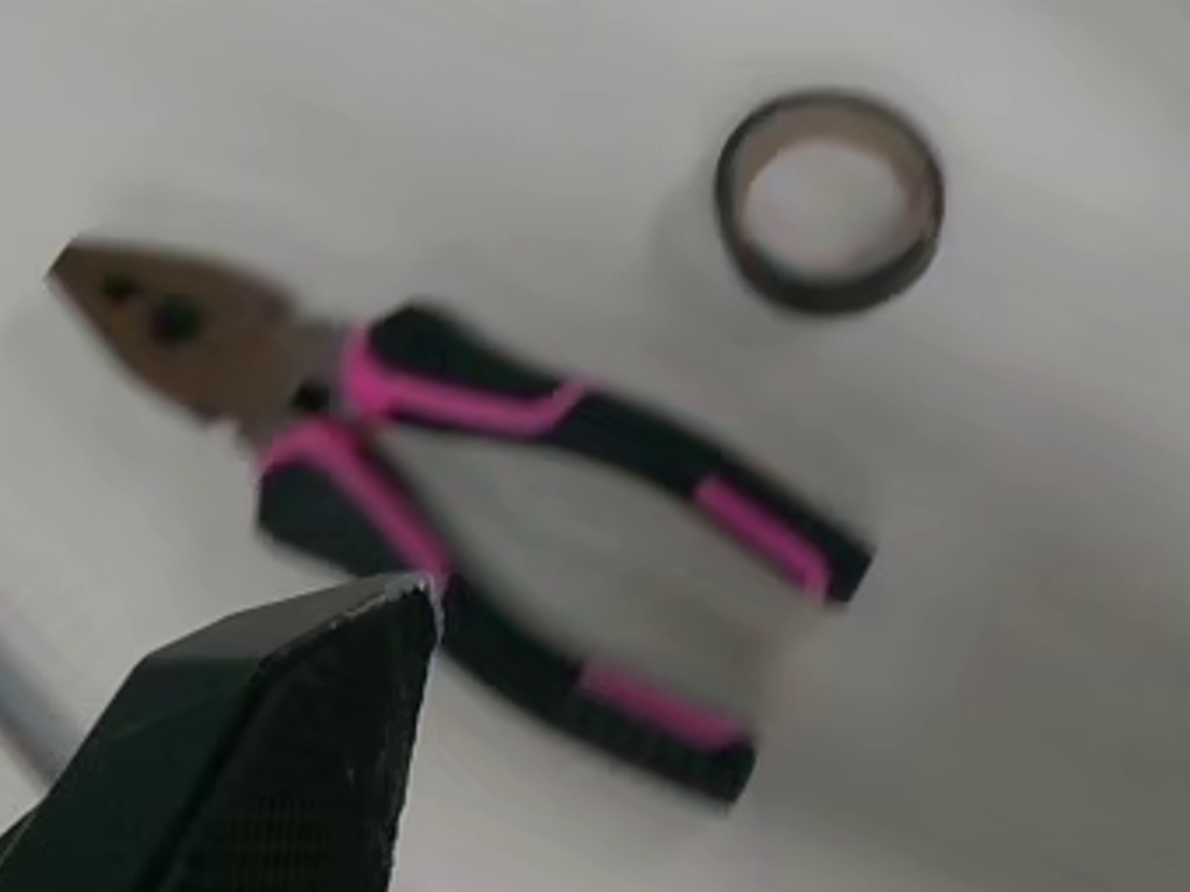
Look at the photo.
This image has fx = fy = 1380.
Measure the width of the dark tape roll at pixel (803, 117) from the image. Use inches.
1.6 inches.
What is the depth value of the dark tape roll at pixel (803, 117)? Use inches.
10.1 inches.
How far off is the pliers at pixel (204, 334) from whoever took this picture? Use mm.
239 millimetres.
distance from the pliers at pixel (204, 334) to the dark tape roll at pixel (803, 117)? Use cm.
11.5 centimetres.
